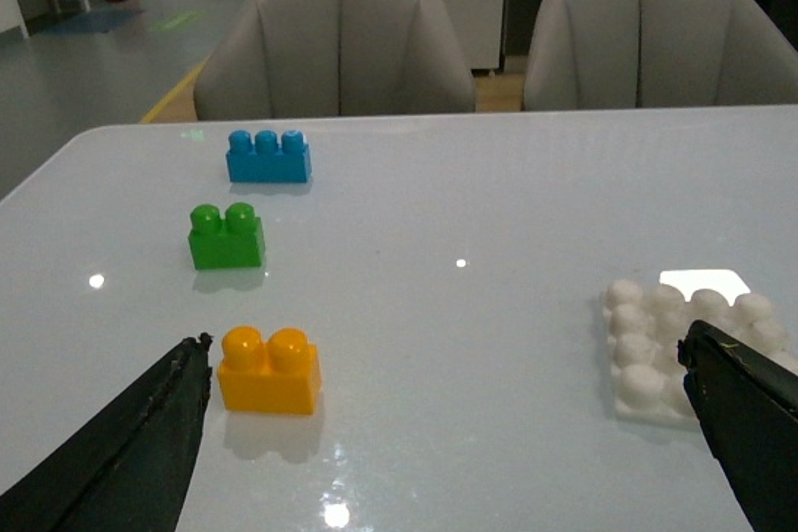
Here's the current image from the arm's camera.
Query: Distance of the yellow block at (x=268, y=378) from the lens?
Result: It's roughly 387 mm from the lens.
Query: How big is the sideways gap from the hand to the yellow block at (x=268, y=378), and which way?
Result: 82 mm to the left to line up with the yellow block at (x=268, y=378).
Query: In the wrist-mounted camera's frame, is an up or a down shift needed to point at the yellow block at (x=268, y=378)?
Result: Down, as the camera sees it.
